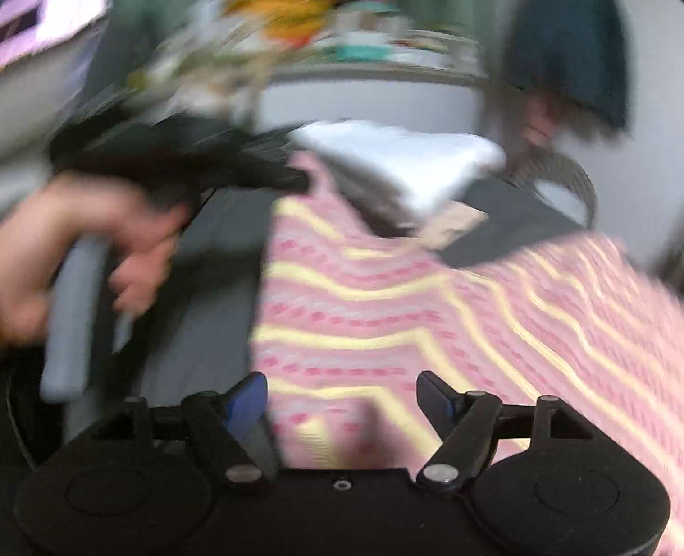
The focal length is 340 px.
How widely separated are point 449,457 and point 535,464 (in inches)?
0.73

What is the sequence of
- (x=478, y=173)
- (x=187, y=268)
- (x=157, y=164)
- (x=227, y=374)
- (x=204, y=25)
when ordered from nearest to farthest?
(x=157, y=164), (x=227, y=374), (x=187, y=268), (x=478, y=173), (x=204, y=25)

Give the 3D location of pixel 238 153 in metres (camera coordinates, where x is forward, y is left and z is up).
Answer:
(0.149, 0.050, 0.061)

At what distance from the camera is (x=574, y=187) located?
4.112 feet

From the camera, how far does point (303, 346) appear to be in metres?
0.229

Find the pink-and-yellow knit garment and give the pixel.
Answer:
(382, 311)

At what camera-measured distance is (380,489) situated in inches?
1.99

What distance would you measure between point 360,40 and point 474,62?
487mm

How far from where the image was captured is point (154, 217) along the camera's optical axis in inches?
5.88

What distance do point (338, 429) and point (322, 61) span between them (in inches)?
30.29

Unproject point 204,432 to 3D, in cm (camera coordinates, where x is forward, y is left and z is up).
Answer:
(7.0, 3.3, -3.7)

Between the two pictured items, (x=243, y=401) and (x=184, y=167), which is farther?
(x=184, y=167)

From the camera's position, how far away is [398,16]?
1121 millimetres

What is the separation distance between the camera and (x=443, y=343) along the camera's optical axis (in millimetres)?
239

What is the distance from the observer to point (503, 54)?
105.6cm

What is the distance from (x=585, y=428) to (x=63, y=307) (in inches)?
8.32

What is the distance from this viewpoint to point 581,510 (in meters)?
0.035

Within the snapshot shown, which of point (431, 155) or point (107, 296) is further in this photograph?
point (431, 155)
